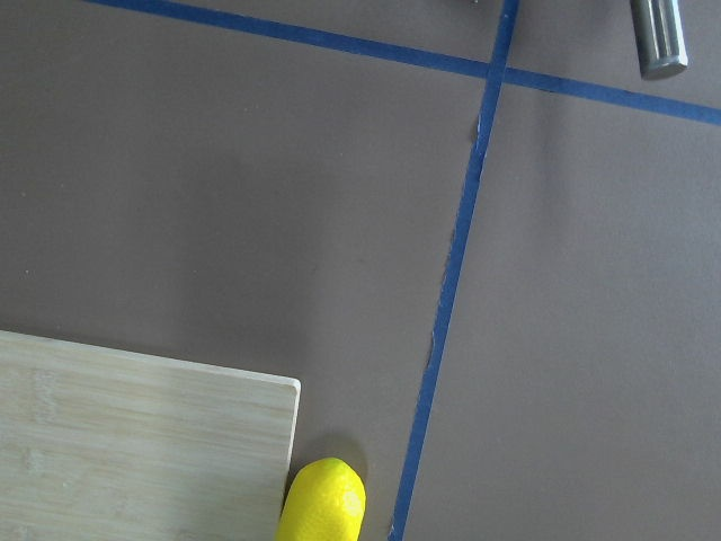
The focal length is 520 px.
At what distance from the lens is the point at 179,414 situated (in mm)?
356

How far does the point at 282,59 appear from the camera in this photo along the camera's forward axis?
0.347 m

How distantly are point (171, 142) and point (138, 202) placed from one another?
0.047 metres

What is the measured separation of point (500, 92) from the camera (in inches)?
13.65

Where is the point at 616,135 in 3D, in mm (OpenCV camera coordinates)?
(170, -89, 348)

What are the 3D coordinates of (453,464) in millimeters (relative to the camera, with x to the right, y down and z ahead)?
(65, 139, 371)

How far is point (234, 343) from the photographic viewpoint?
0.365 metres

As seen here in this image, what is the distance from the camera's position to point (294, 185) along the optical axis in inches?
13.96

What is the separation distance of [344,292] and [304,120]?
0.120 meters

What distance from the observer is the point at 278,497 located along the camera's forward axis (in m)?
0.365

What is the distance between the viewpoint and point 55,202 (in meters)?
0.359

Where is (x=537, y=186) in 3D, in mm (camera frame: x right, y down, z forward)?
(119, -56, 352)

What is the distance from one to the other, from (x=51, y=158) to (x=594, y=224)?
14.70 inches

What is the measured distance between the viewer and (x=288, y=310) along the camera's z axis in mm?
363

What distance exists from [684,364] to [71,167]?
1.459 ft

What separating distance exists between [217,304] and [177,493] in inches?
5.29

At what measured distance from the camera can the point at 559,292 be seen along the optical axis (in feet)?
1.175

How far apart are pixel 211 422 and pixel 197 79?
9.15 inches
